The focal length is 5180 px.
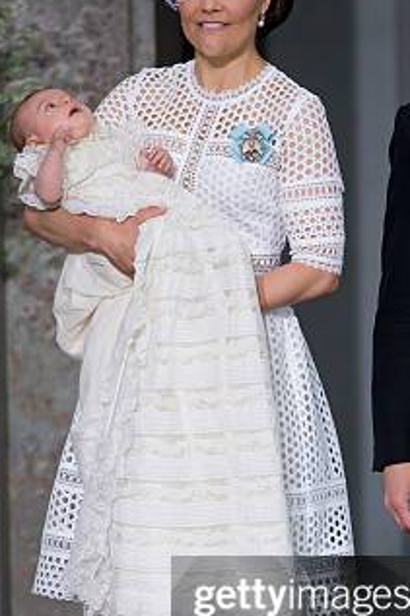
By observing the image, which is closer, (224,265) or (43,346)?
(224,265)

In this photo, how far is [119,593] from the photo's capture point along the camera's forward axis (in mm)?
8799

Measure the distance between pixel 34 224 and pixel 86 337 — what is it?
22cm

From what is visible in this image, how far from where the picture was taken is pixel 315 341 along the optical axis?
15.2 m

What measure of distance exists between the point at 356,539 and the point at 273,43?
1.45 metres

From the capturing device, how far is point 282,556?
8.82m

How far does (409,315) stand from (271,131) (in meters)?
0.40

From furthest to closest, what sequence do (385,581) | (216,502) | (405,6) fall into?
(405,6), (385,581), (216,502)

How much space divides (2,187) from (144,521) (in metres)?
2.93

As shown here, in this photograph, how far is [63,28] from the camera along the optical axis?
1150 centimetres

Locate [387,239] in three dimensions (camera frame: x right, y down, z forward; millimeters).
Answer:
(318, -118, 9017)

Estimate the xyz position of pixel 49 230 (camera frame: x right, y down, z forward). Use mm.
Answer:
(-274, -137, 9133)

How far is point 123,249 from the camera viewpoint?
8.99 m

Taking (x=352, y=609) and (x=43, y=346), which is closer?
(x=352, y=609)

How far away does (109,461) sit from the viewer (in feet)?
29.4

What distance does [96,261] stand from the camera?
361 inches

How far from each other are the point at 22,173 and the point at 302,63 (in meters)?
5.58

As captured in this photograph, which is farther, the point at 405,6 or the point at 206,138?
the point at 405,6

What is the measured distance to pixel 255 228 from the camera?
9043mm

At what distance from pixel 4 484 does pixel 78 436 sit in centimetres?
266

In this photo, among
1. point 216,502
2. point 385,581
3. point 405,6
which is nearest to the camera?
point 216,502

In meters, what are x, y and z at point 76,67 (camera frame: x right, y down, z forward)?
(-0.28, -0.53, 11.49)

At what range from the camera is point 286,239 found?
9324mm
